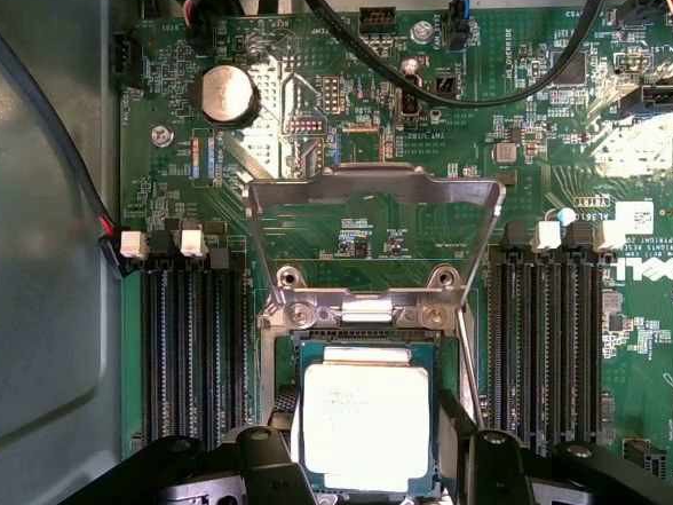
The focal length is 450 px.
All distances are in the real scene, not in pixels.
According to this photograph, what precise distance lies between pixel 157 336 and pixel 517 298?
12.9cm

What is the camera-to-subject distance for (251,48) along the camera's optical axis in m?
0.166

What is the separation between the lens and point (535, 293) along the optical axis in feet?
0.516

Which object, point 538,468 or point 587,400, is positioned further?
point 587,400

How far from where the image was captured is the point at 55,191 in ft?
0.441

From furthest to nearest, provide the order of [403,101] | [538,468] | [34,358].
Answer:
1. [403,101]
2. [34,358]
3. [538,468]

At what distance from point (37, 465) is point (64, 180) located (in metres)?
0.084

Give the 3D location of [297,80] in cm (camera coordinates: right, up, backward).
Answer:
(-1.4, 6.3, -16.5)

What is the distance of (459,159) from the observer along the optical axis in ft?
0.533

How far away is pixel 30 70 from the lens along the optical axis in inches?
4.91

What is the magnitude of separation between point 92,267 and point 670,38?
21.7 centimetres

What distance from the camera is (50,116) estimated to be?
5.11 inches

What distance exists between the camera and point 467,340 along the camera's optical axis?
0.153 m

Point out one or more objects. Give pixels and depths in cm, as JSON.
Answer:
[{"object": "round coin battery", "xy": [227, 95], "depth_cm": 16.1}, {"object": "green circuit board", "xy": [309, 97], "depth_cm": 16.5}]

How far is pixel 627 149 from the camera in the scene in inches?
6.31

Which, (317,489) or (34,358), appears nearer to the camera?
(34,358)

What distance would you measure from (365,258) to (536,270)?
0.059 meters

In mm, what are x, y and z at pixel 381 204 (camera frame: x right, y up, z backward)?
(16, 17, -163)
